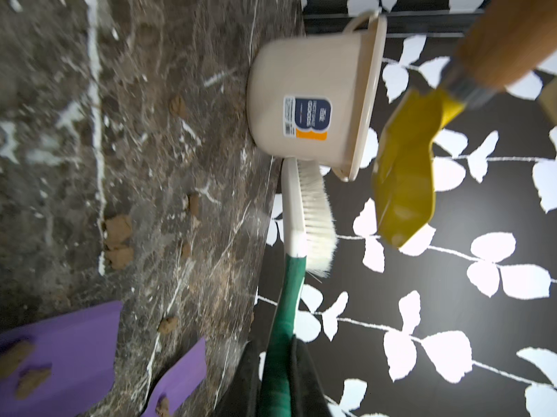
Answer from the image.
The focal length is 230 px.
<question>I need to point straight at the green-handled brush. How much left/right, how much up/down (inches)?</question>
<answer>right: 0.6in, up: 0.6in</answer>
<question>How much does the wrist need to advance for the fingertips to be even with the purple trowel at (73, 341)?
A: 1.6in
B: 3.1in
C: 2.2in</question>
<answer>A: 1.6in</answer>
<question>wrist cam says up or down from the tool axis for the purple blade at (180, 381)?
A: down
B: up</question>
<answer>A: down</answer>
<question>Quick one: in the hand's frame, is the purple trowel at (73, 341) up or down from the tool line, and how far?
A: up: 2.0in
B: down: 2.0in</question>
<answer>B: down: 2.0in</answer>
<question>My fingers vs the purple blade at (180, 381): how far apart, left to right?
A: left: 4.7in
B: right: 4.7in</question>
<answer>A: left: 4.7in</answer>
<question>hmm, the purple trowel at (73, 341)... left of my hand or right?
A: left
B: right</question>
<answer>A: left</answer>
